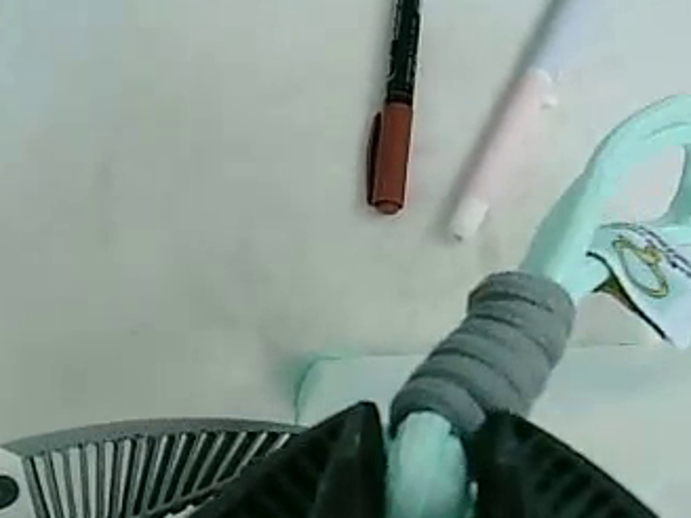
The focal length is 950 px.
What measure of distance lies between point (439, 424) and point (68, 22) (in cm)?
28.7

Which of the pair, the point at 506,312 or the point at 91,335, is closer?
the point at 506,312

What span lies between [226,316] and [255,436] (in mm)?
137

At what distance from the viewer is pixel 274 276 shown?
34.5 cm

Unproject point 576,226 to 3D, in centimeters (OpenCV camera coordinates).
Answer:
(4.4, -0.6, 17.9)

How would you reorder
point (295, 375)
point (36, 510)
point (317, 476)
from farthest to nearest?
1. point (295, 375)
2. point (36, 510)
3. point (317, 476)

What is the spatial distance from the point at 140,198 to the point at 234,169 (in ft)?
0.114

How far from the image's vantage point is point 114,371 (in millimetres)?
340

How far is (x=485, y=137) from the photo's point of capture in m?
0.352

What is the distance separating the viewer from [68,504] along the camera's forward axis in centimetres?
19.2

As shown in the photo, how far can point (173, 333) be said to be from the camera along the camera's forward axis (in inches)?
13.46

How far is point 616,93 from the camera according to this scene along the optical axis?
1.160 feet

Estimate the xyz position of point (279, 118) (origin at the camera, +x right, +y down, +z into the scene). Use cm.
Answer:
(-2.4, -5.2, 36.1)

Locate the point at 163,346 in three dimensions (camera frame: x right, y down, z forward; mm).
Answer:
(-62, 31, 341)

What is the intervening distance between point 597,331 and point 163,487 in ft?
0.601

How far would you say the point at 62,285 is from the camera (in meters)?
0.349

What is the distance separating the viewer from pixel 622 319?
1.082 feet

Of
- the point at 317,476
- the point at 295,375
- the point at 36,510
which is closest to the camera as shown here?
the point at 317,476

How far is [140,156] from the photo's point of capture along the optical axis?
36.1 centimetres

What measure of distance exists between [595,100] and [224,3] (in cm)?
14.6

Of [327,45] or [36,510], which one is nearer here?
[36,510]

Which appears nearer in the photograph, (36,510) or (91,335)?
(36,510)

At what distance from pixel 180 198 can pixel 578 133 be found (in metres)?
0.148
